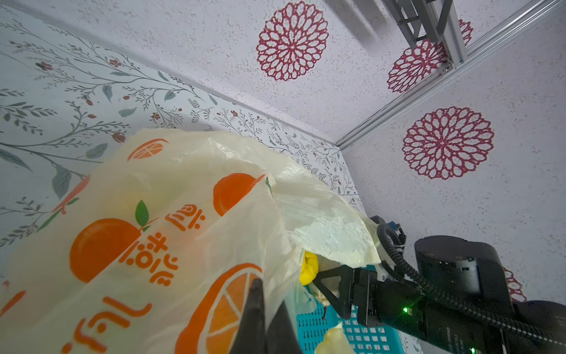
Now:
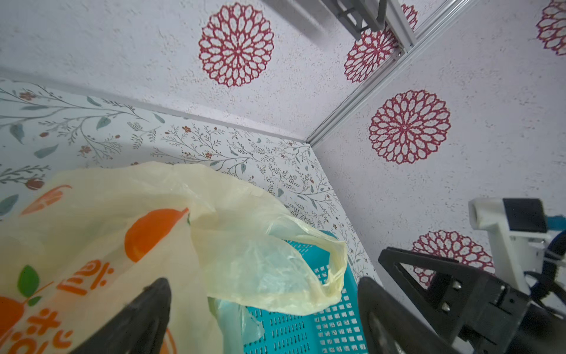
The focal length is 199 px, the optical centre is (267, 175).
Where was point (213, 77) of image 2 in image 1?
[264, 69]
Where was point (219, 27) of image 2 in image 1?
[281, 23]
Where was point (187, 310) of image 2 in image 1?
[270, 250]
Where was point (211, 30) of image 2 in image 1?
[273, 24]
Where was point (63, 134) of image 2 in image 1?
[140, 99]
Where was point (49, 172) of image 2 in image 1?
[129, 130]
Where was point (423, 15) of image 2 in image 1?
[478, 33]
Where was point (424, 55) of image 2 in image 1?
[473, 73]
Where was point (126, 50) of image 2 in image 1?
[197, 34]
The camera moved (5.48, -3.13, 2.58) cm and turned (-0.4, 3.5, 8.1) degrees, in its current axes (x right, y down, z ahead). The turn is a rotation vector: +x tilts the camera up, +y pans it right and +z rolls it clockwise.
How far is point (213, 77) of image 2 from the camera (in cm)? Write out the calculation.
Same point in image 1: (264, 69)
Lens distortion: small, but non-square pixels can throw off triangulation
Depth: about 46.7 cm
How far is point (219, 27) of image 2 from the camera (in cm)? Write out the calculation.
Same point in image 1: (281, 23)
Lens distortion: small, but non-square pixels can throw off triangulation
Depth: about 38.9 cm
